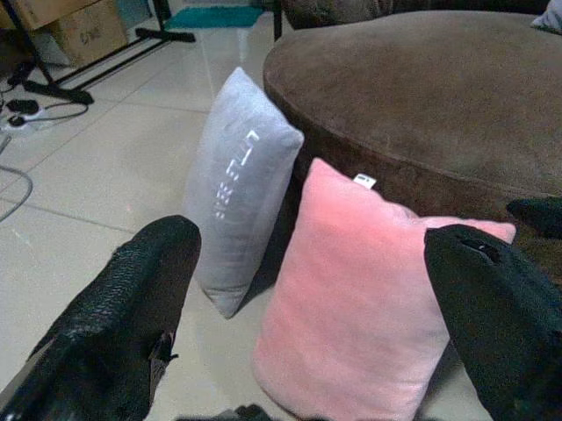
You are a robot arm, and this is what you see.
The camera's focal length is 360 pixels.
- depth of the white tag at 365,181: 48.8 centimeters
- the surface at 527,290 distance from viewpoint: 6.7 centimeters
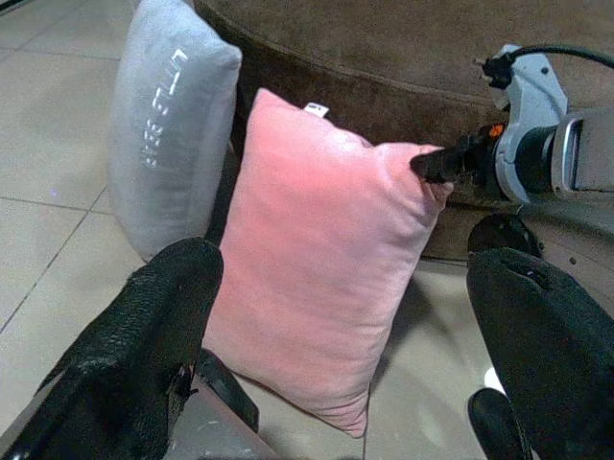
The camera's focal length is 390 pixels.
- depth of the pink pillow at 321,278: 44.5 centimeters
- the surface at 418,211 distance from viewpoint: 40.2 centimeters
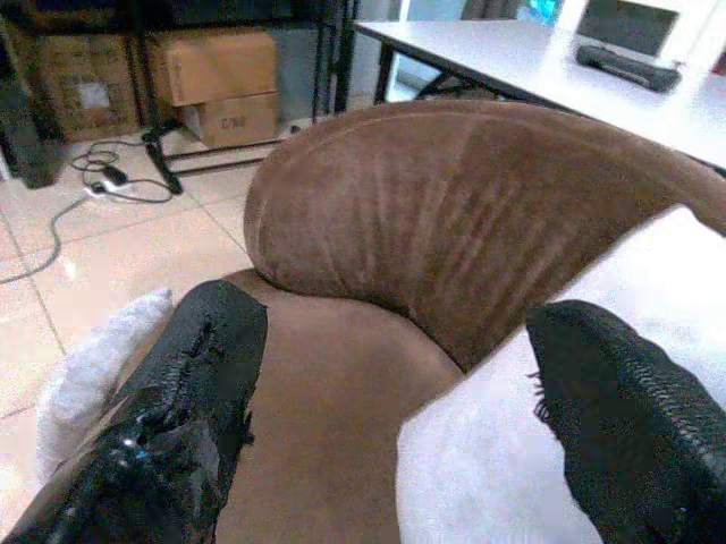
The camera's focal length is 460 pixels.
- depth of the surface at 640,393: 6.8 centimeters
- the surface at 427,489 distance from viewpoint: 43.5 centimeters
